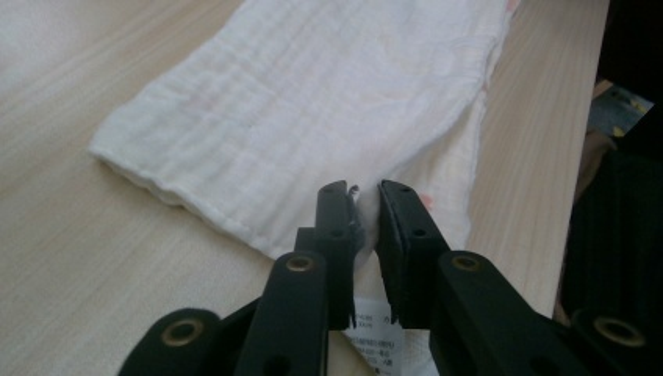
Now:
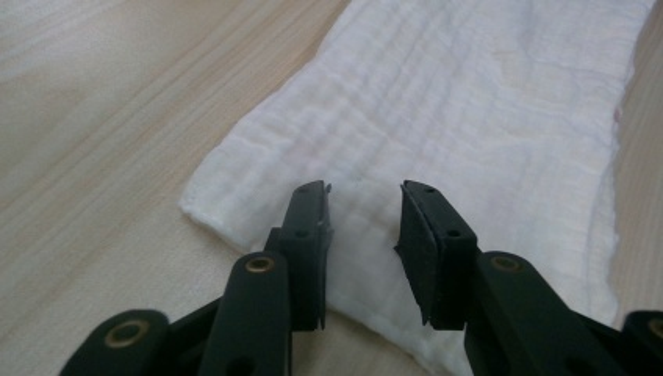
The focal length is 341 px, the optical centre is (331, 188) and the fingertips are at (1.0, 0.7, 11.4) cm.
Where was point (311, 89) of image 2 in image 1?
[207, 58]
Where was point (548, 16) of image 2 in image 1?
[426, 8]
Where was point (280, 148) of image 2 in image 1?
[177, 101]
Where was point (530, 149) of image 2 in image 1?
[403, 107]
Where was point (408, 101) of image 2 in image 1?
[296, 69]
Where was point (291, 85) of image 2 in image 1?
[191, 55]
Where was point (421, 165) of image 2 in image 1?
[305, 119]
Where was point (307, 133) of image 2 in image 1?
[202, 91]
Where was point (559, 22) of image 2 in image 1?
[434, 11]
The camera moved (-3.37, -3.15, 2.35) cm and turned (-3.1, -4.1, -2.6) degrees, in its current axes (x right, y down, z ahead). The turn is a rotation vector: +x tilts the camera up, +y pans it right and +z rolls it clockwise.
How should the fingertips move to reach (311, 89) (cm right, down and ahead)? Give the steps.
In image 1: (207, 58)
Lens distortion: small
Without the rotation = (207, 58) rotated by (3.1, 4.1, 2.6) degrees = (238, 35)
Shift in x = 238 - 311 = -73 px
Pixels from centre = 238 - 331 = -93 px
Depth = (focal length × move right - pixels from centre × move ahead) / shift = (341 × (-3.37) - (-93) × 2.35) / (-73) = (-1149.17 - (-218.55)) / (-73) = -930.62 / (-73) = 12.7 cm
Right of the camera = (x - centre x) × depth / focal length = (311 - 331) × 12.7 / 341 = -0.7 cm
Down from the camera = (y - centre y) × depth / focal length = (89 - 188) × 12.7 / 341 = -3.7 cm
From the fingertips = (right, down, depth) - fingertips = (-0.7, -3.7, 12.7) - (1.0, 0.7, 11.4) = (-1.7, -4.4, 1.3) cm
Between the fingers? no
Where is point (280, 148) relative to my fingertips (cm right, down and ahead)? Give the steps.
In image 1: (177, 101)
Lens distortion: small
Without the rotation = (177, 101) rotated by (3.1, 4.1, 2.6) degrees = (208, 78)
Shift in x = 208 - 280 = -72 px
Pixels from centre = 208 - 331 = -123 px
Depth = (focal length × move right - pixels from centre × move ahead) / shift = (341 × (-3.37) - (-123) × 2.35) / (-72) = (-1149.17 - (-289.05)) / (-72) = -860.12 / (-72) = 11.9 cm
Right of the camera = (x - centre x) × depth / focal length = (280 - 331) × 11.9 / 341 = -1.8 cm
Down from the camera = (y - centre y) × depth / focal length = (148 - 188) × 11.9 / 341 = -1.4 cm
From the fingertips = (right, down, depth) - fingertips = (-1.8, -1.4, 11.9) - (1.0, 0.7, 11.4) = (-2.8, -2.1, 0.5) cm
Between the fingers? no
